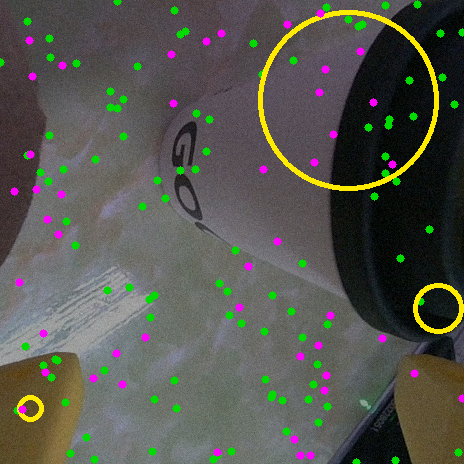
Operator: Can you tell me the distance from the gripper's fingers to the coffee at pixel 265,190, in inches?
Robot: 1.6
